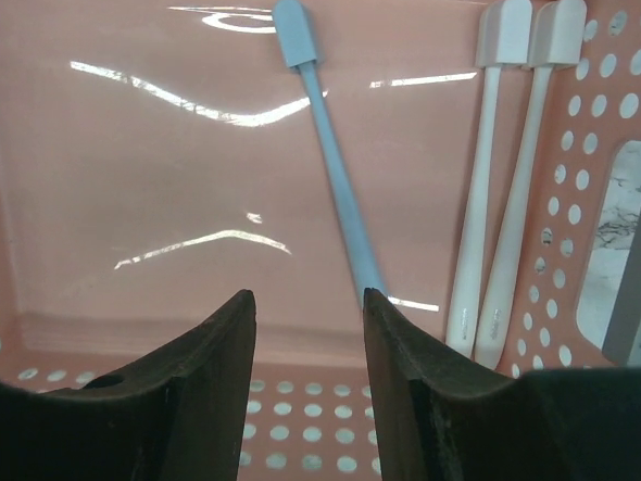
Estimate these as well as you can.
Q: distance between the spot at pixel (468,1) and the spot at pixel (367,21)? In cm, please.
4.5 cm
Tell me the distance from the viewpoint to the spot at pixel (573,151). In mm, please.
181 mm
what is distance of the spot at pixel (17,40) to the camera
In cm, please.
19.2 cm
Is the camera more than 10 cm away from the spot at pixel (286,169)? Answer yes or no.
yes
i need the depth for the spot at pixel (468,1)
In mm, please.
184 mm
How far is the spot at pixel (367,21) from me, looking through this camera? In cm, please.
18.8 cm
